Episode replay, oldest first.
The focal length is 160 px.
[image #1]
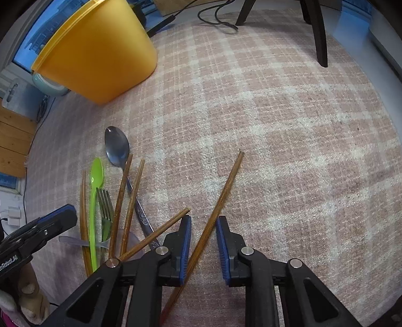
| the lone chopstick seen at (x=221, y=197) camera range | 5.0 inches |
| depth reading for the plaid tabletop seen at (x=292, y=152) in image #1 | 4.8 inches |
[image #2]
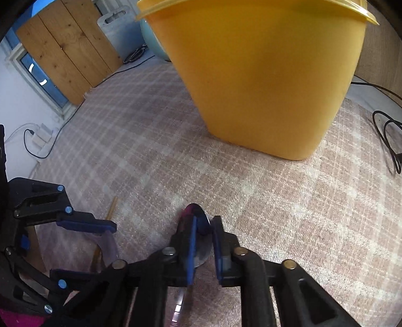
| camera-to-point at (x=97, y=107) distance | 12.7 inches |
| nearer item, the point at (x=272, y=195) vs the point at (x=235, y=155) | the point at (x=272, y=195) |
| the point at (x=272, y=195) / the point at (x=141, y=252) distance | 5.1 inches |
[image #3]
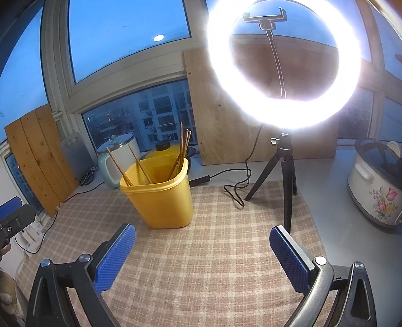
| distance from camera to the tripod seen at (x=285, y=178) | 11.0 inches |
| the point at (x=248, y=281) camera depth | 8.8 inches |
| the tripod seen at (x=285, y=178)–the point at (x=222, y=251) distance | 7.5 inches |
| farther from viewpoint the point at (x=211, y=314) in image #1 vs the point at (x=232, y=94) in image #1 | the point at (x=232, y=94) in image #1 |
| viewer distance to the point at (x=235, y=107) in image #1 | 5.8 inches |
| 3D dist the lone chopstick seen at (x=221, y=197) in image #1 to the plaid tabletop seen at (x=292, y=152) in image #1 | 2.8 inches |
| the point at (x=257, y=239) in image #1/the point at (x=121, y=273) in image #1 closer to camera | the point at (x=121, y=273) in image #1 |
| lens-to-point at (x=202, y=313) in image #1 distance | 4.0 inches |
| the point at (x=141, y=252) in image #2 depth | 5.1 inches |
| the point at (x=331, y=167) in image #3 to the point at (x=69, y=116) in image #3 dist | 46.3 inches |
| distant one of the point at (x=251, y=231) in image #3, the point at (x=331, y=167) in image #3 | the point at (x=331, y=167) in image #3 |
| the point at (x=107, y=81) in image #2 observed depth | 16.4 inches |
